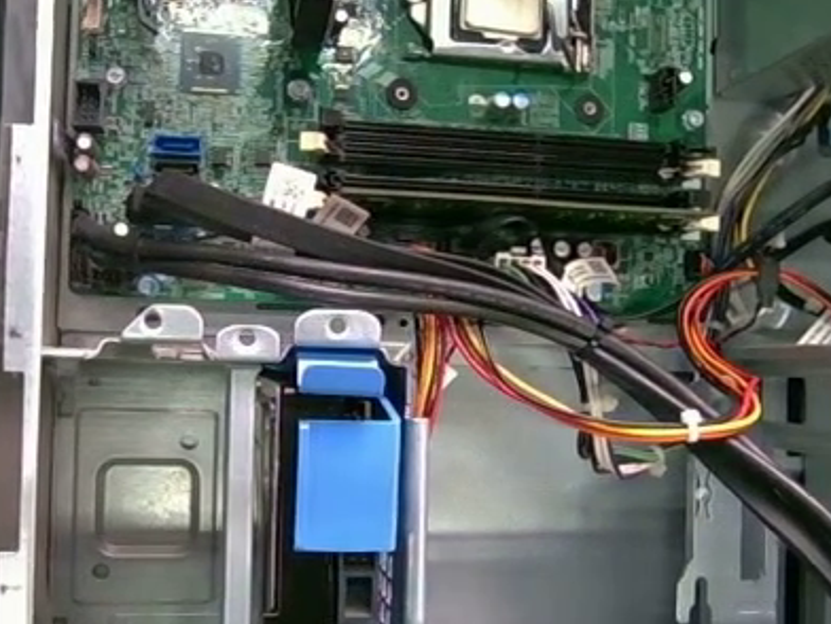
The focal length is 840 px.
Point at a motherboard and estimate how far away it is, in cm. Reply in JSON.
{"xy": [425, 30], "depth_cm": 31.5}
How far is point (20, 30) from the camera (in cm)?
14.9
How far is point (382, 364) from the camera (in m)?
0.170
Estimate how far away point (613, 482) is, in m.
0.342
